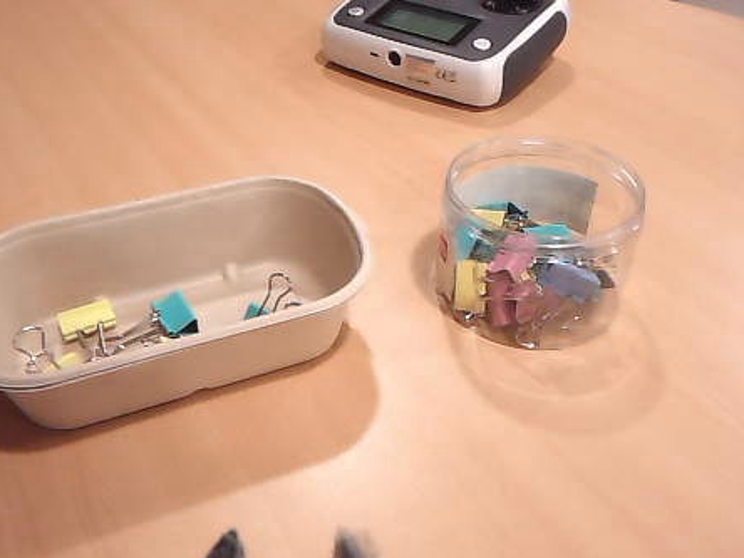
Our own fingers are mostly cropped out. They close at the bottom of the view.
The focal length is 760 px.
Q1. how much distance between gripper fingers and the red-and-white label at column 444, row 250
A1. Approximately 30.0 cm.

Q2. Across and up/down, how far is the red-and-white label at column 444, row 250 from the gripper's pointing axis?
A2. Right by 5.0 cm / down by 12.1 cm.

